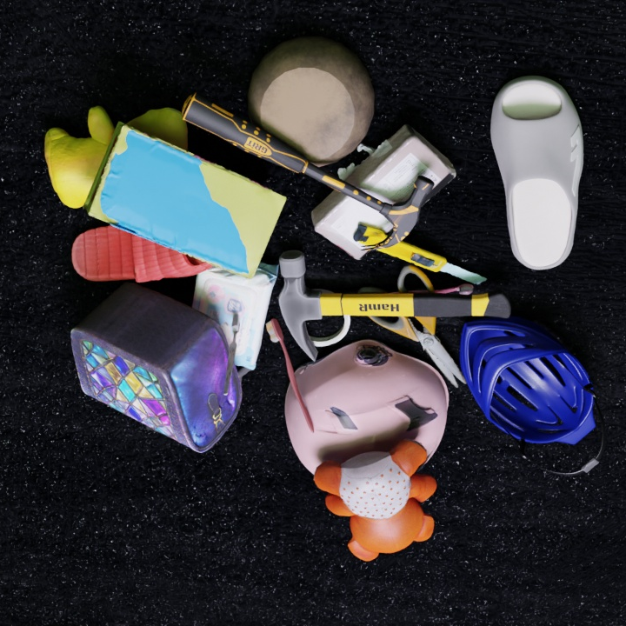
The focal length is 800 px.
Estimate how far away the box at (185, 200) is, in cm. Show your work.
Opposite edges: (102, 165), (270, 238)
Actual size across the line of sight: about 22.7 cm
Apparent size = sqrt((270 - 102)^2 + (238 - 165)^2) = 183 px
Distance from the camera = focal length * actual size / apparent size = 800 * 22.7 / 183 = 99.2 cm
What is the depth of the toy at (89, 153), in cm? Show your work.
Opposite edges: (51, 184), (180, 111)
Actual size across the line of sight: about 19.4 cm
Apparent size = sqrt((180 - 51)^2 + (184 - 111)^2) = 148 px
Distance from the camera = focal length * actual size / apparent size = 800 * 19.4 / 148 = 104.9 cm
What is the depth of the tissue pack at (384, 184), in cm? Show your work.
Opposite edges: (322, 236), (430, 144)
Actual size across the line of sight: about 18.8 cm
Apparent size = sqrt((430 - 322)^2 + (236 - 144)^2) = 142 px
Distance from the camera = focal length * actual size / apparent size = 800 * 18.8 / 142 = 105.9 cm
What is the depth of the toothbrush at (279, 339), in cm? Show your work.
Opposite edges: (270, 319), (312, 432)
Actual size across the line of sight: about 17.6 cm
Apparent size = sqrt((312 - 270)^2 + (432 - 319)^2) = 121 px
Distance from the camera = focal length * actual size / apparent size = 800 * 17.6 / 121 = 116.4 cm
